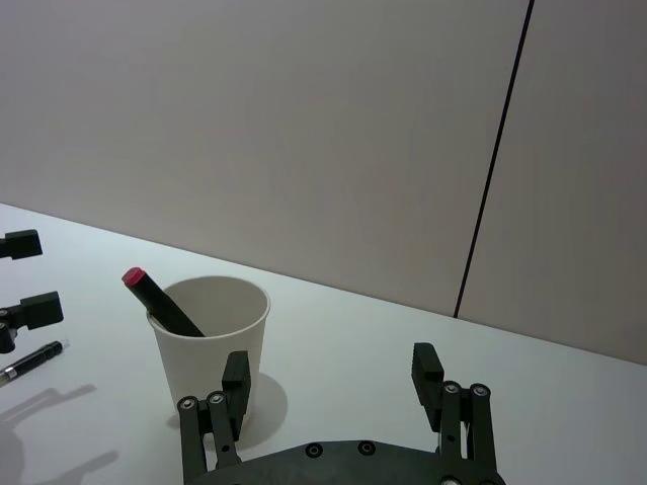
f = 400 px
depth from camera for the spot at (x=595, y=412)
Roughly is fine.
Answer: 0.39 m.
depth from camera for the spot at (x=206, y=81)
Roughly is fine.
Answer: 0.50 m.
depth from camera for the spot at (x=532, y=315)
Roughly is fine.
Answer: 0.48 m.
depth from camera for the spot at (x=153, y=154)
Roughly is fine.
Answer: 0.57 m.
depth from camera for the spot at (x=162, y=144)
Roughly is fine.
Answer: 0.55 m.
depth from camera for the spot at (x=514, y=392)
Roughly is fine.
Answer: 0.40 m.
